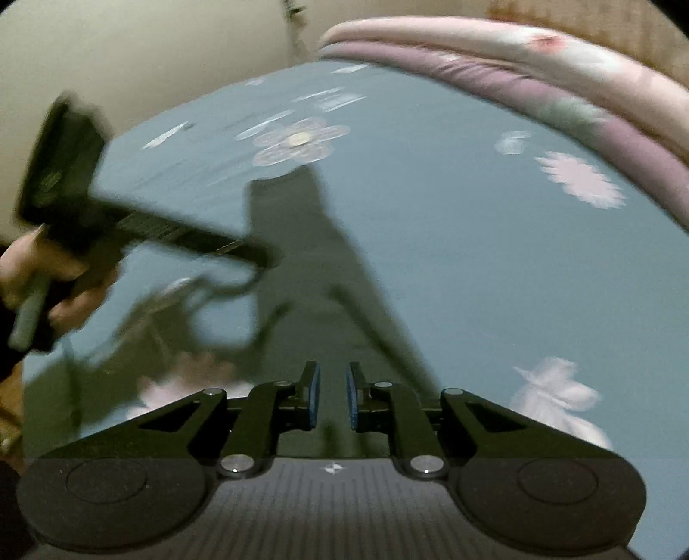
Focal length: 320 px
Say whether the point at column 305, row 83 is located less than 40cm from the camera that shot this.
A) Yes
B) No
B
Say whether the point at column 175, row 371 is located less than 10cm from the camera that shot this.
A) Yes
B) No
B
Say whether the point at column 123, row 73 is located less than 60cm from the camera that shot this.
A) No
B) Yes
A
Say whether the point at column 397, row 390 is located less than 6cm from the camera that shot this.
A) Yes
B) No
B
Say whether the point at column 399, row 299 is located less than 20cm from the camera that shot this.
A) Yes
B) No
B
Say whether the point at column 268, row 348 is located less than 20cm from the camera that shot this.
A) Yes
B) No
B
